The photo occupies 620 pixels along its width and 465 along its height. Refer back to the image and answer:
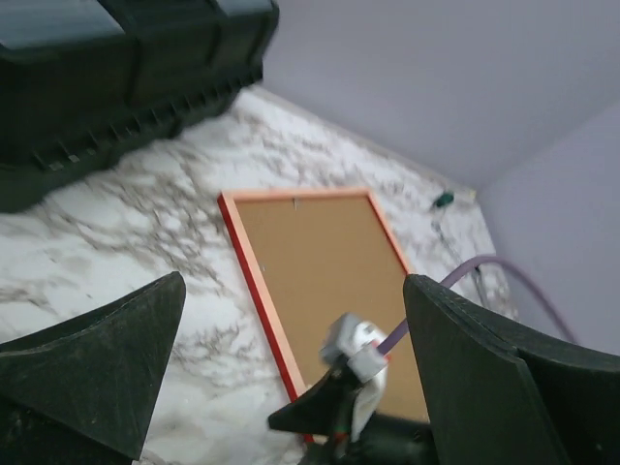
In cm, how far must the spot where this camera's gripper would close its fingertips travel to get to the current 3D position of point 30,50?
28.2

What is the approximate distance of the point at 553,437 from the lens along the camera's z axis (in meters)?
0.064

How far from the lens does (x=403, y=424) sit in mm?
300

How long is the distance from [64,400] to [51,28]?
0.328m

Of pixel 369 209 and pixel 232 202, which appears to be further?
pixel 369 209

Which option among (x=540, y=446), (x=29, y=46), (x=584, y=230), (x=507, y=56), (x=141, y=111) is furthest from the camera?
(x=584, y=230)

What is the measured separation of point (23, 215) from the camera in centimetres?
40.8

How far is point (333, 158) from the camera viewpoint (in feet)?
2.580

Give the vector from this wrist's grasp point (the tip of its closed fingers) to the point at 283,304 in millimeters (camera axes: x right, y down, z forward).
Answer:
(-34, 76, 382)

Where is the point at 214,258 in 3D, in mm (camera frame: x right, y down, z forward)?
(-133, 29, 517)

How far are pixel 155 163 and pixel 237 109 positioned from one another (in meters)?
0.220

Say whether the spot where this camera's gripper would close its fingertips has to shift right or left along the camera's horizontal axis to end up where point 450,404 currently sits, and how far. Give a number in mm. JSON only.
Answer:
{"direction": "right", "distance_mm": 46}

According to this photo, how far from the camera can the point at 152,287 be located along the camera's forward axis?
128 mm

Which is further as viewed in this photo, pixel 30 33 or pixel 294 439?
pixel 294 439

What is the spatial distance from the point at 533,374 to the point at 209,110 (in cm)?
58.6

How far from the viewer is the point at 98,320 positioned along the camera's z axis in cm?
9.7

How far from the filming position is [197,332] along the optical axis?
17.86 inches

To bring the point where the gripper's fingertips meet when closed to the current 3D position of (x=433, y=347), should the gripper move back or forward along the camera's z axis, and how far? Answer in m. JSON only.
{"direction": "back", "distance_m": 0.025}

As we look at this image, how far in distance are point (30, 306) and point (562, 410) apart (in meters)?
0.449

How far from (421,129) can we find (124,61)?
0.693 m

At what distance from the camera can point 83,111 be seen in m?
0.350

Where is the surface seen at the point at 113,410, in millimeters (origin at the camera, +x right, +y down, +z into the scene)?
(-52, 46, 99)

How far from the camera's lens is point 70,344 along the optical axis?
0.082 metres

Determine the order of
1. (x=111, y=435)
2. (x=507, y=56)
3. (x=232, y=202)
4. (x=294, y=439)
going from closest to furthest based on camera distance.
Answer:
(x=111, y=435)
(x=294, y=439)
(x=232, y=202)
(x=507, y=56)

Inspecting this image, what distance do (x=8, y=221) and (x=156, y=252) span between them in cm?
15.2

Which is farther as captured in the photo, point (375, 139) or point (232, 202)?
point (375, 139)

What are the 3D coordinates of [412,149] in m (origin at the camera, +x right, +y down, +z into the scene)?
(0.247, -0.217, 0.941)
